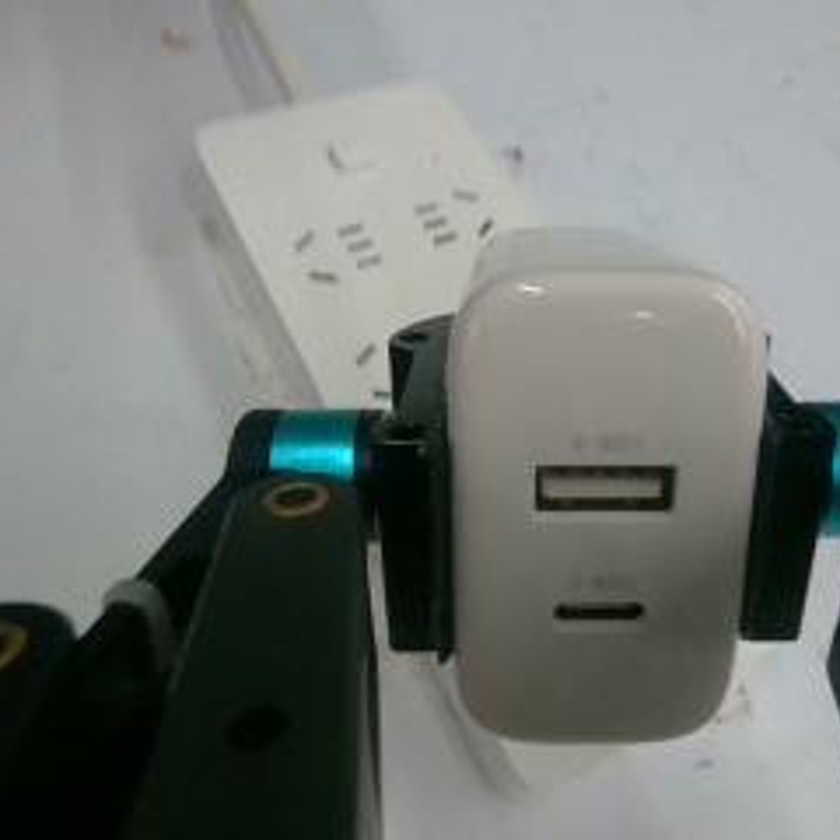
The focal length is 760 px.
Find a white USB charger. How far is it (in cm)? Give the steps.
Location: (593, 351)
Edge pixels: (453, 503), (750, 503)
Apparent size = 750 - 453 = 297 px
Real size: about 3.4 cm
Depth = focal length * real size / apparent size = 760 * 3.4 / 297 = 8.7 cm
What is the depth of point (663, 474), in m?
0.086
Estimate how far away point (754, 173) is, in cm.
32.6
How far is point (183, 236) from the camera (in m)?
0.251
